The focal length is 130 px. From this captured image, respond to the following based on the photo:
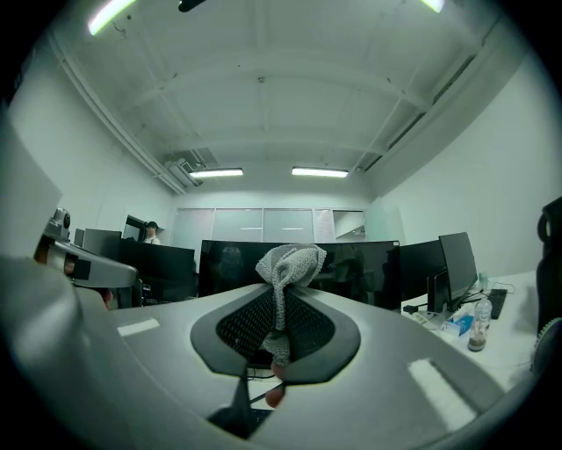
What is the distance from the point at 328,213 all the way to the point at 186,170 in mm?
3537

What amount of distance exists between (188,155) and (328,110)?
3.310m

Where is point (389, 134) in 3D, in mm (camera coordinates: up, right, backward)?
(1931, 2400, -2154)

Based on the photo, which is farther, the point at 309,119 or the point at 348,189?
the point at 348,189

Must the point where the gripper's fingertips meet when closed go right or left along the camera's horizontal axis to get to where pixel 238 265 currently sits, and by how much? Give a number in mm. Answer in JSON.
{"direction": "left", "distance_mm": 105}

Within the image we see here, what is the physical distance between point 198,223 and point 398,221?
4.470 m

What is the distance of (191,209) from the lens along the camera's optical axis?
3.021 m

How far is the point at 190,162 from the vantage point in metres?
2.948

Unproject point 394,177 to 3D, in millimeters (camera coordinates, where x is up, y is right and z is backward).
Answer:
(963, 2496, -2335)

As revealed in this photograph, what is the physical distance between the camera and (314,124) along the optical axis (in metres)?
2.276

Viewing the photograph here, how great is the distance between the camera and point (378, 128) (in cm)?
210.6

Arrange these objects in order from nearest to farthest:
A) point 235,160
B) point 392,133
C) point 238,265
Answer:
point 238,265 < point 392,133 < point 235,160

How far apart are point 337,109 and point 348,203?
2158mm

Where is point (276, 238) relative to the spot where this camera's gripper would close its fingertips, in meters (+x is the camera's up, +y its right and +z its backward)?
(-0.338, -0.113, -2.767)

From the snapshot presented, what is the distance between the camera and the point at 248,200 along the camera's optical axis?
3126 millimetres

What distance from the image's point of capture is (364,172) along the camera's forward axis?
11.564ft

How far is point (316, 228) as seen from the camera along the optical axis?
117.21 inches

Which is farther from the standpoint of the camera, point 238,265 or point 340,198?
point 340,198

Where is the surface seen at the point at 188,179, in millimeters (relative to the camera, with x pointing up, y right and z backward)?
(1057, -2407, -2941)

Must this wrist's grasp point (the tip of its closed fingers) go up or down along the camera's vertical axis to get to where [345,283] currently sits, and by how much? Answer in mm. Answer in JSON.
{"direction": "down", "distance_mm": 117}

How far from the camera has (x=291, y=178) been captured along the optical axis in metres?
3.337

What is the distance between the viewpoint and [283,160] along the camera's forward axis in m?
3.317

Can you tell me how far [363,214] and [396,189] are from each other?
1.023 meters

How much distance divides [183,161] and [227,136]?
1.167m

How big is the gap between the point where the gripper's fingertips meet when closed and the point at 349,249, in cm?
31.3

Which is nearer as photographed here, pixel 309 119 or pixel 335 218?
pixel 309 119

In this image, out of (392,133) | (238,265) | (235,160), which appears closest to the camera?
(238,265)
